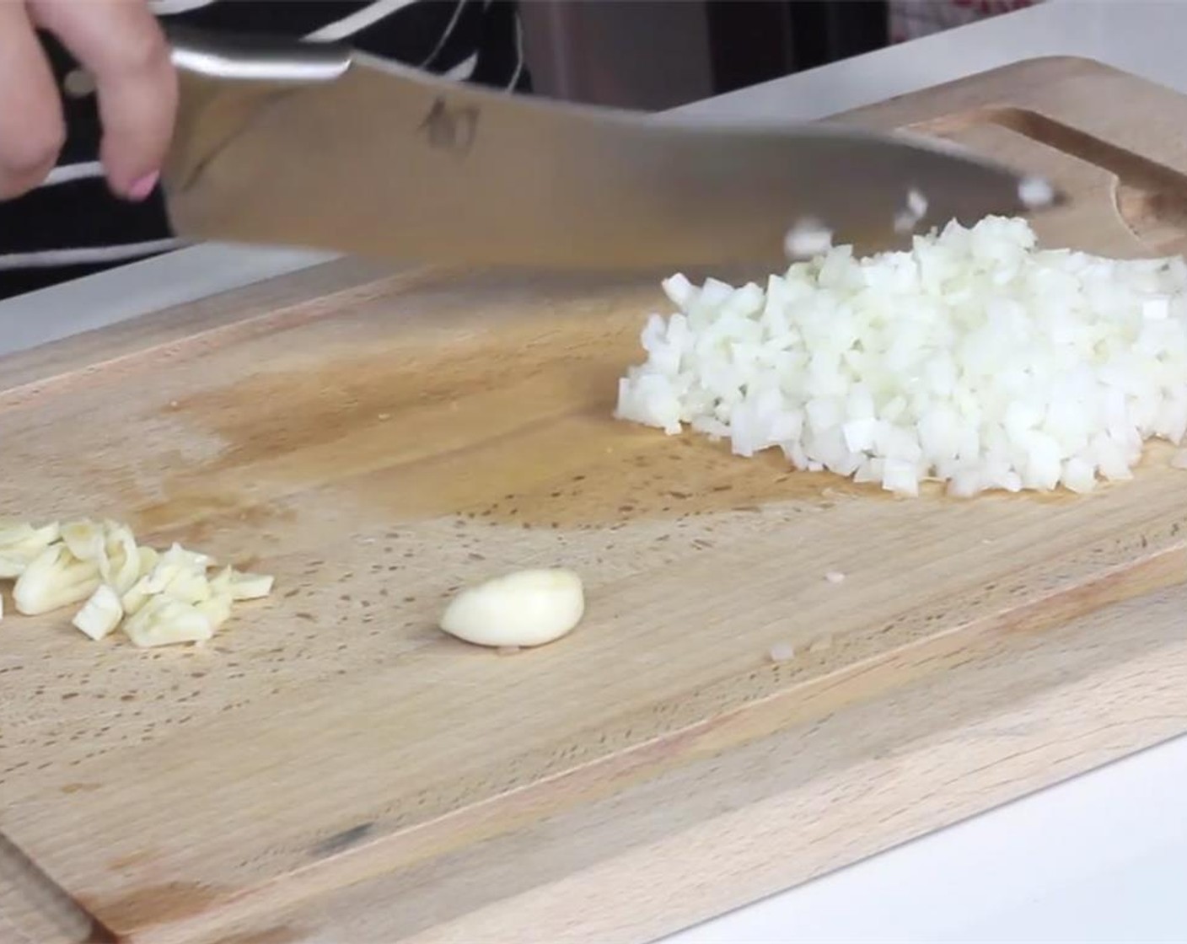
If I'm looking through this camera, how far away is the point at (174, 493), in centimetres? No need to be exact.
65
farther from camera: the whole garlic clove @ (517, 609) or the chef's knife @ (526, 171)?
chef's knife
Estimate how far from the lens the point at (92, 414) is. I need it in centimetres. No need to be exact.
68
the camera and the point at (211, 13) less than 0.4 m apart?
no
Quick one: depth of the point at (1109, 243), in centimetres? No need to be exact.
71
